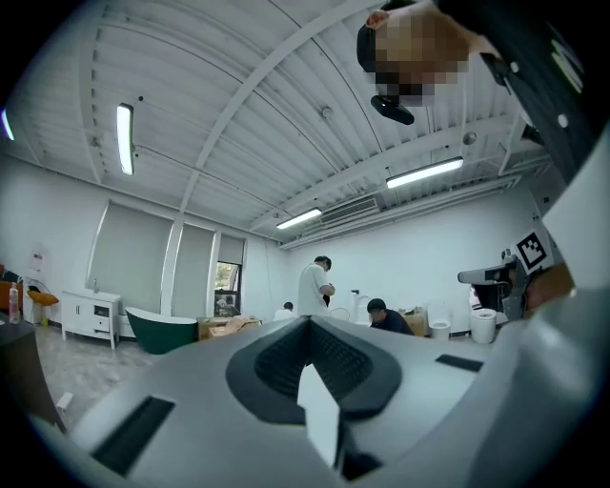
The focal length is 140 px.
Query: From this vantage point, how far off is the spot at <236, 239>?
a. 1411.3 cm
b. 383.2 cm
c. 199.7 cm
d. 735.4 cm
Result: b
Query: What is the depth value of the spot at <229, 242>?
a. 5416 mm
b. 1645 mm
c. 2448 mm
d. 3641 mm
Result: d
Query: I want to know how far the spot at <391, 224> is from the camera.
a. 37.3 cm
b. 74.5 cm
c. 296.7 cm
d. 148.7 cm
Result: c
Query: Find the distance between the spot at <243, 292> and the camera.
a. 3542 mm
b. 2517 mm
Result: a
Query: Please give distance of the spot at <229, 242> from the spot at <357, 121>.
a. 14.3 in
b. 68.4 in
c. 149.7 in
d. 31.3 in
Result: c
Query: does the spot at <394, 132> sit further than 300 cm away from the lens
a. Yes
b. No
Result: b
